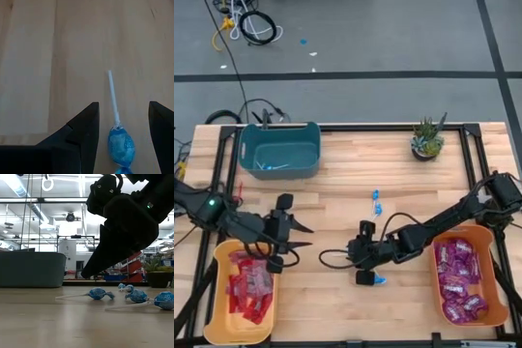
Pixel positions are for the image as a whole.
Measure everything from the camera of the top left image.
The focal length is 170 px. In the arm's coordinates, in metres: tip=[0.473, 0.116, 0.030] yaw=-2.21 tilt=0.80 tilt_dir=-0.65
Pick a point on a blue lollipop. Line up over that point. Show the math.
Blue lollipop: at (121, 145)
Going straight down, the gripper lands at: (115, 120)
Error right in the picture ≈ 0.003 m
Error up in the picture ≈ -0.020 m
Picture right, in the arm's axes = (cos(yaw), sin(yaw)) = (cos(-2.21), sin(-2.21)) = (-0.597, -0.803)
Picture up, in the arm's axes = (-sin(yaw), cos(yaw)) = (0.803, -0.597)
Move = error right × picture right + error up × picture up = 0.003 × (-0.597, -0.803) + (-0.020) × (0.803, -0.597) = (-0.018, 0.010) m
Target = tip + move = (0.473, 0.116) + (-0.018, 0.010) = (0.455, 0.126) m
Distance to move = √((-0.018)² + 0.010²) = 0.021 m
Lined up before moving (within 0.02 m)? 0.021 ≥ 0.02, so no
